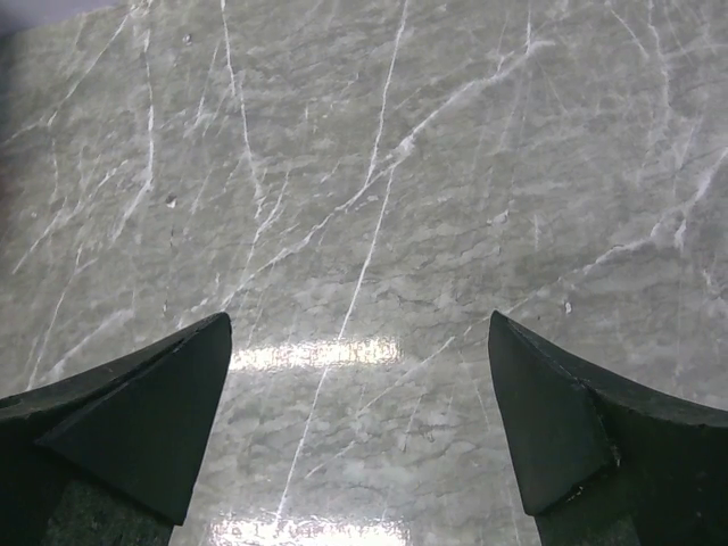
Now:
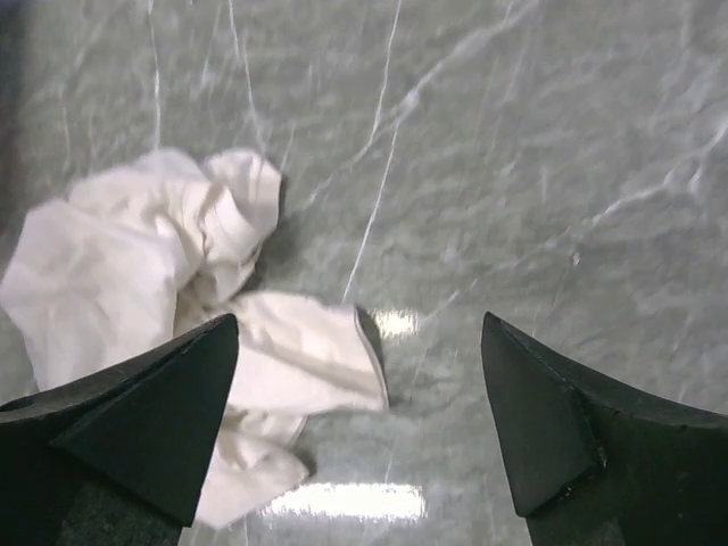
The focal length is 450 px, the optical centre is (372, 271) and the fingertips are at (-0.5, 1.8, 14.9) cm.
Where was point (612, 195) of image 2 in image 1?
[602, 245]
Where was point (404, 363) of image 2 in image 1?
[398, 409]
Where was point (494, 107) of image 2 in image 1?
[487, 155]
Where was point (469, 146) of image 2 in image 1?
[463, 193]
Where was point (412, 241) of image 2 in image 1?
[407, 286]
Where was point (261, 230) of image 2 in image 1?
[253, 270]
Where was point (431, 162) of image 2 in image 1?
[426, 207]
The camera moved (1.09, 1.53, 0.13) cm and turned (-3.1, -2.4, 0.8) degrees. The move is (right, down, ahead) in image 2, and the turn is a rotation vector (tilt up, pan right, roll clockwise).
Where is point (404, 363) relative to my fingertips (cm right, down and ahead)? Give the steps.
In image 1: (398, 409)
Lens distortion: small
Corrected for the turn = (398, 409) rotated by (3.1, 2.4, -0.8) degrees = (418, 383)
Disparity in y = 383 - 363 = 20 px
Pixels from centre = 383 - 271 = 112 px
Depth = (focal length · move down - pixels from centre · move ahead) / disparity = (450 · 1.53 - 112 · 0.13) / 20 = (688.5 - 14.56) / 20 = 673.94 / 20 = 33.7 cm
Right of the camera = (x - centre x) · depth / focal length = (404 - 372) · 33.7 / 450 = 2.4 cm
Down from the camera = (y - centre y) · depth / focal length = (363 - 271) · 33.7 / 450 = 6.9 cm
From the fingertips = (right, down, depth) - fingertips = (2.4, 6.9, 33.7) - (-0.5, 1.8, 14.9) = (2.9, 5.1, 18.8) cm
If I closed now, would that point be between the fingertips? no
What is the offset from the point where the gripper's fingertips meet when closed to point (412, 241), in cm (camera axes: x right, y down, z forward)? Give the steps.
In image 1: (407, 286)
Lens distortion: small
Corrected for the turn = (407, 286) rotated by (3.1, 2.4, -0.8) degrees = (426, 261)
Disparity in y = 261 - 241 = 20 px
Pixels from centre = 261 - 271 = -10 px
Depth = (focal length · move down - pixels from centre · move ahead) / disparity = (450 · 1.53 - (-10) · 0.13) / 20 = (688.5 - (-1.3)) / 20 = 689.8 / 20 = 34.5 cm
Right of the camera = (x - centre x) · depth / focal length = (412 - 372) · 34.5 / 450 = 3.1 cm
Down from the camera = (y - centre y) · depth / focal length = (241 - 271) · 34.5 / 450 = -2.3 cm
From the fingertips = (right, down, depth) - fingertips = (3.1, -2.3, 34.5) - (-0.5, 1.8, 14.9) = (3.6, -4.1, 19.6) cm
If I closed now, would that point be between the fingertips? no
